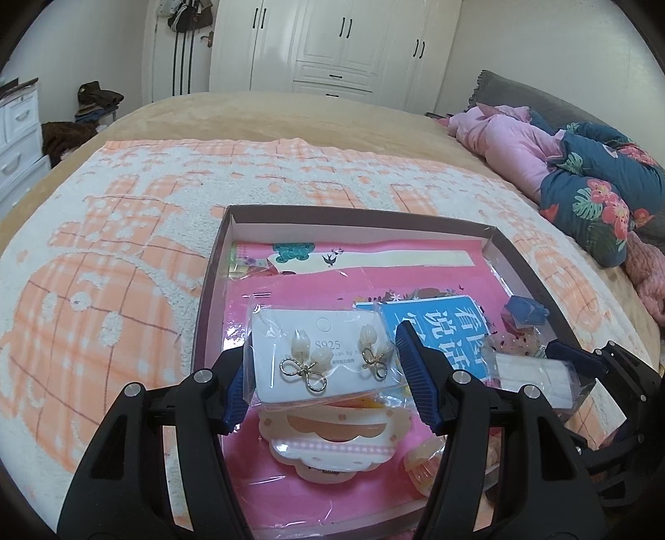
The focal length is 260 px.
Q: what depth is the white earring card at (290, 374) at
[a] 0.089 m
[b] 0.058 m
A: [a] 0.089 m
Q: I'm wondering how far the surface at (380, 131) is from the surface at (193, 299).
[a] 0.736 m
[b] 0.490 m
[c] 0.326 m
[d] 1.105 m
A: [a] 0.736 m
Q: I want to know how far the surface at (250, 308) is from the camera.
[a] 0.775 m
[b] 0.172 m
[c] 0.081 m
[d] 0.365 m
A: [b] 0.172 m
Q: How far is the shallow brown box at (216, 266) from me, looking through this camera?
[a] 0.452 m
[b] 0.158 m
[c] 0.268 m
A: [b] 0.158 m
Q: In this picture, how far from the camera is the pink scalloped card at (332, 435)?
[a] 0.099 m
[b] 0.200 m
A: [a] 0.099 m
